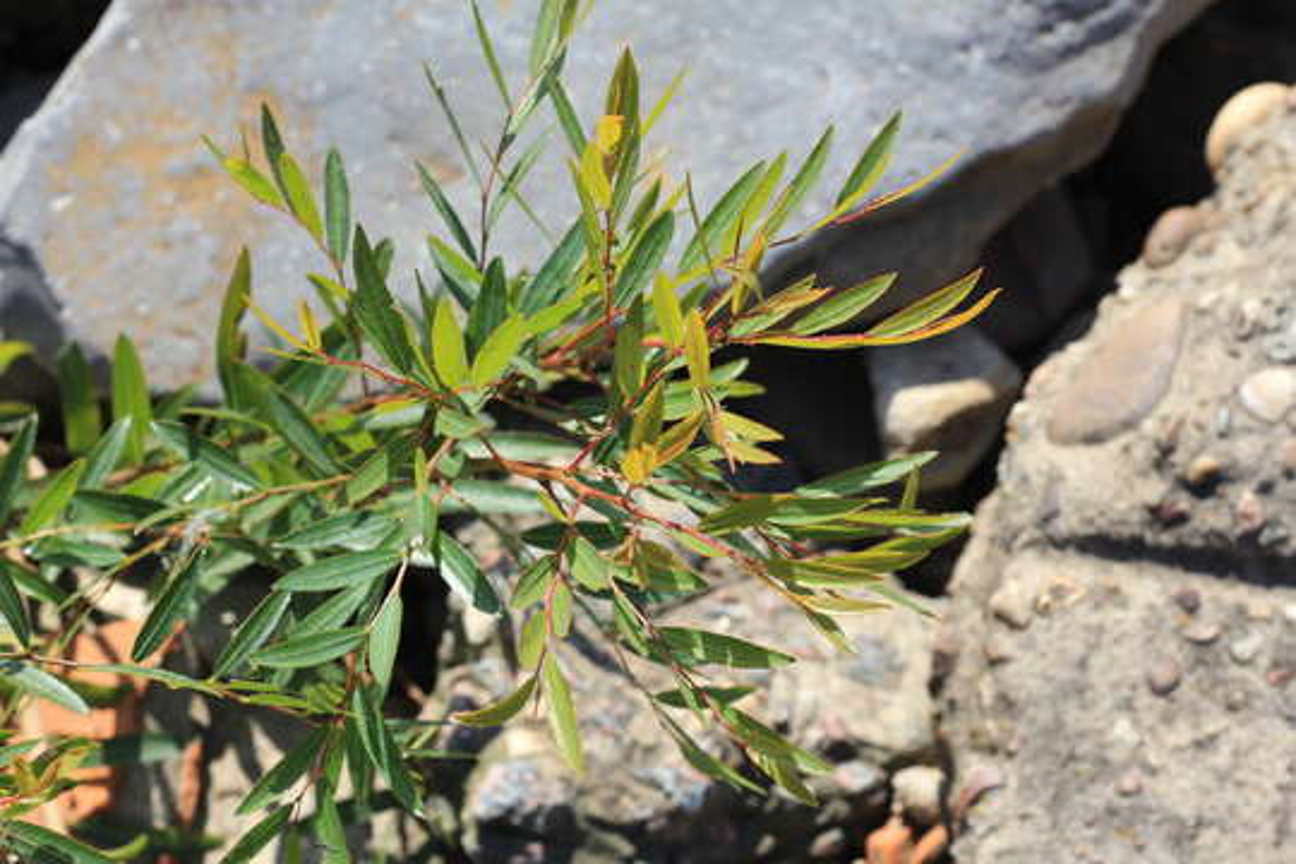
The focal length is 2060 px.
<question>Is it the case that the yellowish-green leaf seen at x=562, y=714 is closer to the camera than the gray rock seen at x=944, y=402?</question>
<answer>Yes.</answer>
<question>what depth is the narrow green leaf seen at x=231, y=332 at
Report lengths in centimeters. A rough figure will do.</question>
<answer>66 cm.</answer>
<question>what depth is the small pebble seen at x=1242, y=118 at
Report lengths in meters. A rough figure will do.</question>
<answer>0.74 m.</answer>
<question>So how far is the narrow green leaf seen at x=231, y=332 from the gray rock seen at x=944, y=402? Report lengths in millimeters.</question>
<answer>245 mm.</answer>
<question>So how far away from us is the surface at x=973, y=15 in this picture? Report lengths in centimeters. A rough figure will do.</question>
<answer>71 cm.</answer>
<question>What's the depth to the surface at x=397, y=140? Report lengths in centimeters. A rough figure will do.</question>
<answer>72 cm.</answer>
